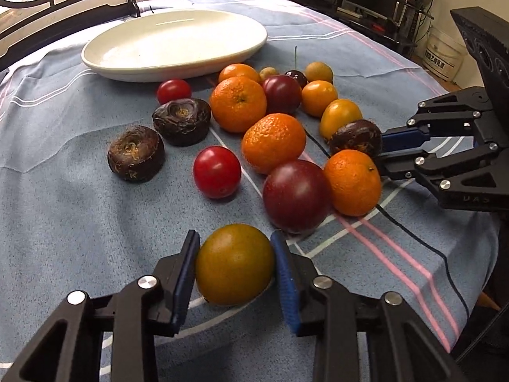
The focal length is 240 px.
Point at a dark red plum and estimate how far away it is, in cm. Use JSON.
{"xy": [295, 195], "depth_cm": 12.0}
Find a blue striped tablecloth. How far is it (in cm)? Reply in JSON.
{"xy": [42, 226], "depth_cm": 12.6}
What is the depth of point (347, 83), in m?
0.25
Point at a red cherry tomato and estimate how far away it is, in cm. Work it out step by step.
Position in the image: (217, 172)
Endpoints: (217, 146), (217, 200)
Span in pixels = 200 - 146 = 54 px
Physical span ≈ 3.3 cm
Depth = focal length × physical span / span in pixels = 240 × 3.3 / 54 = 14.7 cm
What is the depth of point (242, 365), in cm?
8.7
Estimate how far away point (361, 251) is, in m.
0.13
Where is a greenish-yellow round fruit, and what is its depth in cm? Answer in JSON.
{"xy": [234, 264], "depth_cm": 9.4}
